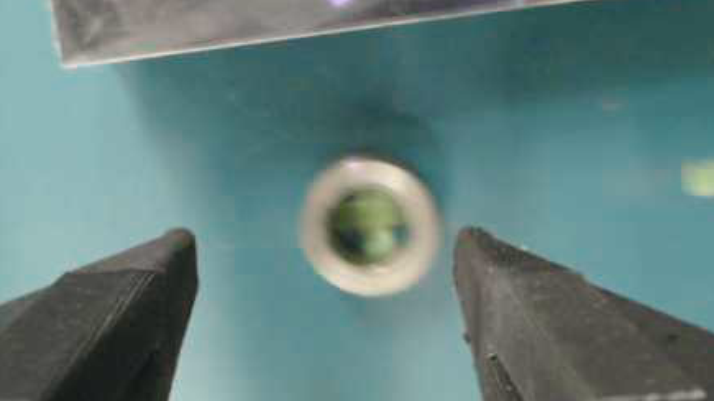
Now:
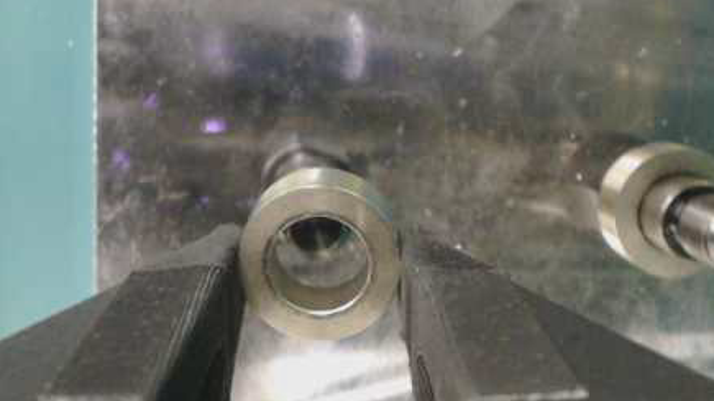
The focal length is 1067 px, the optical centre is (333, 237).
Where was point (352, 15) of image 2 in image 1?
out of view
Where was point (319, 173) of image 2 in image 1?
moved
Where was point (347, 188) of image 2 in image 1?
moved
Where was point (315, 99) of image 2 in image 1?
out of view
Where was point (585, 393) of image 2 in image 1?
on the gripper
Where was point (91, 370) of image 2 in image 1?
on the gripper
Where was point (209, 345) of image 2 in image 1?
on the gripper
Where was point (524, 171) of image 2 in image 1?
out of view
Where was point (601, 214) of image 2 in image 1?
out of view
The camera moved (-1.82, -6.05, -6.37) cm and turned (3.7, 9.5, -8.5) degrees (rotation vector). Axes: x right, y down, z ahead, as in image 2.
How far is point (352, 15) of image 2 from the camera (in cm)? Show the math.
In image 1: out of view, so can't triangulate
Estimated depth ~ 22.0 cm
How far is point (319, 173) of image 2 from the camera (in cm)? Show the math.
In image 1: it moved, so can't triangulate
Estimated depth ~ 16.4 cm
